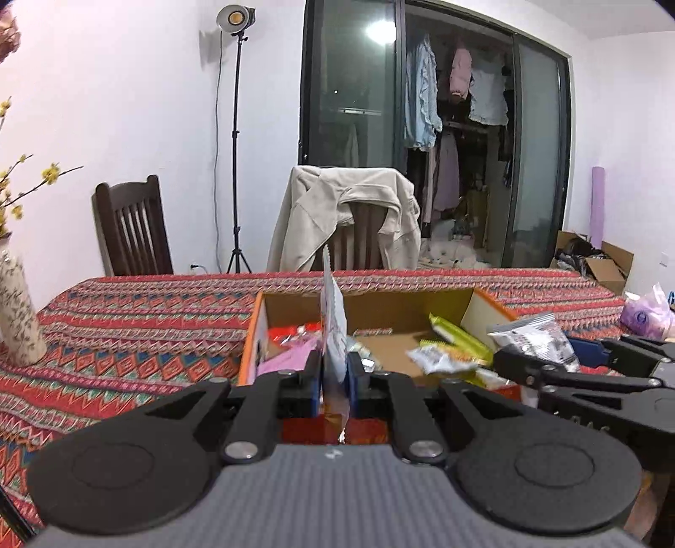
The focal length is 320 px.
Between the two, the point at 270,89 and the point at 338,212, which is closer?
the point at 338,212

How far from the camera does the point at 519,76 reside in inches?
70.60

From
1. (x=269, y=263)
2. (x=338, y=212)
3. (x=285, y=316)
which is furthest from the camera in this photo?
(x=269, y=263)

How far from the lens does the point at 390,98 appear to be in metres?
1.831

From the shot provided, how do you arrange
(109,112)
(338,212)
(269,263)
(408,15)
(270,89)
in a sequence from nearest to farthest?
1. (109,112)
2. (338,212)
3. (269,263)
4. (270,89)
5. (408,15)

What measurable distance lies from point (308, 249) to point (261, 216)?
2.504 ft

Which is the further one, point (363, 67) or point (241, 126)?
point (363, 67)

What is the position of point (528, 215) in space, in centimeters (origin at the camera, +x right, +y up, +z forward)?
(166.8, 56.7, 230.9)

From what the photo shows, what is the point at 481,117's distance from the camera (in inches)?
99.60

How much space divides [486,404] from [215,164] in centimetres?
184.2

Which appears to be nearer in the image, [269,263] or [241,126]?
[269,263]

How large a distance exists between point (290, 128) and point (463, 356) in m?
1.767

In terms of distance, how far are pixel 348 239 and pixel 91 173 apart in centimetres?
95.4

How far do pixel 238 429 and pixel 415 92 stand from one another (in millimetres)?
2783

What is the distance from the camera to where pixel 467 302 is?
0.465m

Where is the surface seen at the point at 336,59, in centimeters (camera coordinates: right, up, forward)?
(1.2, 145.4, 169.9)

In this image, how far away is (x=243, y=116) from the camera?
5.152 ft

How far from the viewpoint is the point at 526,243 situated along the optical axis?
2445 mm

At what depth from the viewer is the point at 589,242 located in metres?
2.209

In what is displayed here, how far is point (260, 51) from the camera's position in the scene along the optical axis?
146.1 cm

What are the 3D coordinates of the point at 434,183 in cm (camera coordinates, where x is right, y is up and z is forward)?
(105.4, 103.5, 311.6)

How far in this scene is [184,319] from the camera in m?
0.471

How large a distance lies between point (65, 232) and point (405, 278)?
80.3 centimetres
